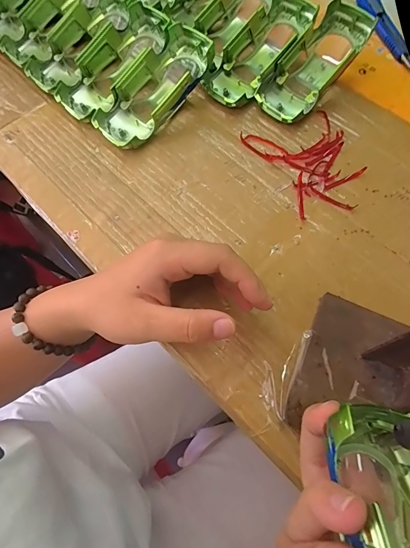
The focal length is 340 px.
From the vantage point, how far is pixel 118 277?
0.707 ft

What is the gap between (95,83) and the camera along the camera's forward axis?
0.36 m

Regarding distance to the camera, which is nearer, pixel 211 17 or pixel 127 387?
pixel 211 17

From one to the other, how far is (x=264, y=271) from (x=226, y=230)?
0.159 ft

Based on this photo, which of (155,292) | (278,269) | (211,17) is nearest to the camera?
(155,292)

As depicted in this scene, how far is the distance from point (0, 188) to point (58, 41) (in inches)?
27.72

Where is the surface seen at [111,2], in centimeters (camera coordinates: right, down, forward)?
(-10.0, -28.9, 36.5)

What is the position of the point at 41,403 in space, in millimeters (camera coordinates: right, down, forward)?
(-205, 162, 425)

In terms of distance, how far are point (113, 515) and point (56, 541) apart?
0.09m

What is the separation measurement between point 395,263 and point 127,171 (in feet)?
0.81

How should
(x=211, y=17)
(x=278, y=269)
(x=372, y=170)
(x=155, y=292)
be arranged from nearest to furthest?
(x=155, y=292) → (x=278, y=269) → (x=372, y=170) → (x=211, y=17)

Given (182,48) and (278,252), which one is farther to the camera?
(182,48)

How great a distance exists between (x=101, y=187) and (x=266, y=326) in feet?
0.62

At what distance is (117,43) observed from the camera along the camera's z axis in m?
0.35

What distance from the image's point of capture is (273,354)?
0.819ft

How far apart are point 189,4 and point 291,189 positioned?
0.27 metres

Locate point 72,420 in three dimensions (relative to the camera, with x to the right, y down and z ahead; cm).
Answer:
(-15.5, 17.1, 39.8)

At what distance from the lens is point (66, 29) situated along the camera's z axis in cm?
35.6

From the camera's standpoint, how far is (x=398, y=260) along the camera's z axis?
281 millimetres

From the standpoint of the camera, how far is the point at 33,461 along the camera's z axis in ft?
0.75

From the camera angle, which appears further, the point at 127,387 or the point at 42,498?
the point at 127,387

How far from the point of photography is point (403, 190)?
1.007ft

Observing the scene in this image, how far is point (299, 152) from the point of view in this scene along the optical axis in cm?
32.0
